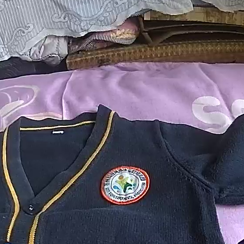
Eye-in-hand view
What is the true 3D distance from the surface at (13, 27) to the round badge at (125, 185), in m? 0.512 metres.
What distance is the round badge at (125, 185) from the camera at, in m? 0.276 metres.
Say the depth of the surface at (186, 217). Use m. 0.226 metres.
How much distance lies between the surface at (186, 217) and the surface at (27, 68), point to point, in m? 0.578 metres.
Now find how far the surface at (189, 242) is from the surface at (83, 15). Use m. 0.519 metres.
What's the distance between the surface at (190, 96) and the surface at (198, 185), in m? 0.170 metres.
